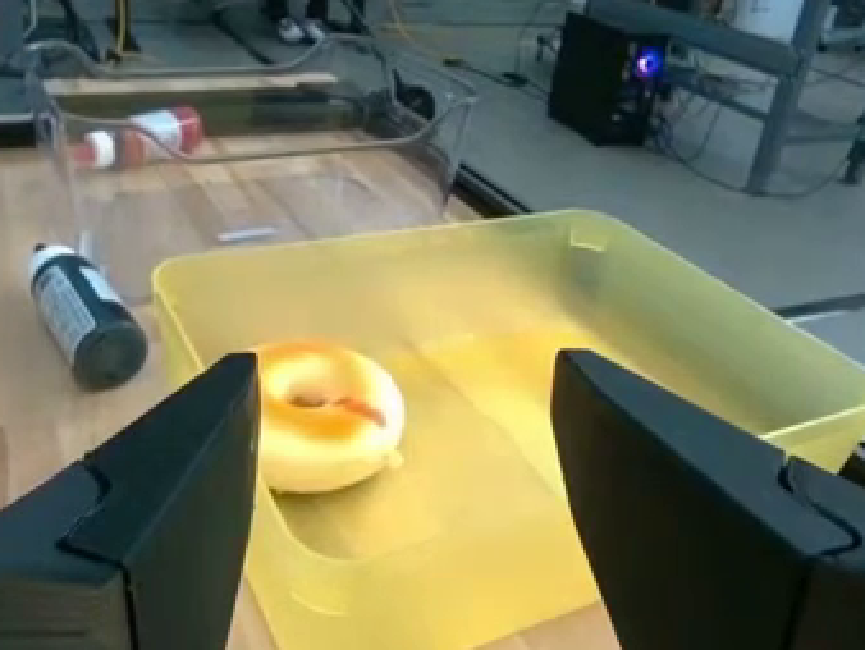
Query: Would shifting the donut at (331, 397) a little to the left in the picture bring it closer to the small dark bottle at (85, 316) there?
Result: Yes
Query: Panning which way, left or right, would carry the small dark bottle at (85, 316) out of view before it ever reaches the centre?
Result: Right
